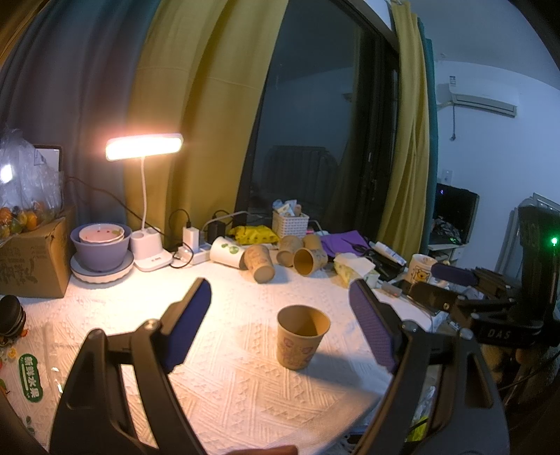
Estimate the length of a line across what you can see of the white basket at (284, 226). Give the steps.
Physical size ≈ 11.9 cm
Opposite edges: (272, 224), (307, 227)
Size in pixels = sqrt((307 - 272)^2 + (227 - 224)^2) = 35 px
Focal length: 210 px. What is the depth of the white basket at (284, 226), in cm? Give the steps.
Distance from the camera = focal length * physical size / size in pixels = 210 * 11.9 / 35 = 71.4 cm
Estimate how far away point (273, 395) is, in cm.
21.2
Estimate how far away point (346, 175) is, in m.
1.251
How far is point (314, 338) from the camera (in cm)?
23.6
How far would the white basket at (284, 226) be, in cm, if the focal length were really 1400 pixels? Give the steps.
Distance from the camera = focal length * physical size / size in pixels = 1400 * 11.9 / 35 = 476.0 cm
